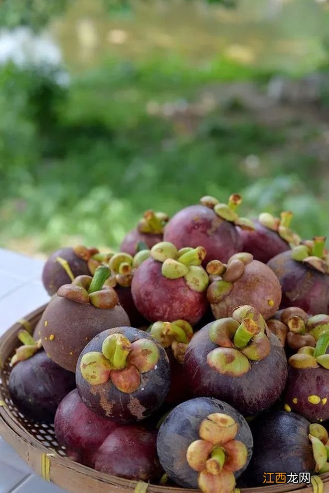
distance from the reddish mangosteen at (237, 362) to the mangosteen stem at (245, 332)?
Answer: 0.018 m
How wide does the reddish mangosteen at (237, 362) measure?
a. 0.062 m
b. 0.034 m
c. 0.019 m
Answer: a
Width of the green calyx at (119, 362) please.
a. 0.032 m
b. 0.104 m
c. 0.047 m
d. 0.070 m
Answer: c
need width of the mangosteen stem at (245, 332)
Answer: 0.010 m
Depth to the mangosteen stem at (245, 332), please.
a. 0.344 m
b. 0.547 m
Answer: b
Guess how far the green calyx at (119, 362) is from the lens.
a. 0.272 m
b. 0.136 m
c. 0.068 m
d. 0.546 m
Answer: d
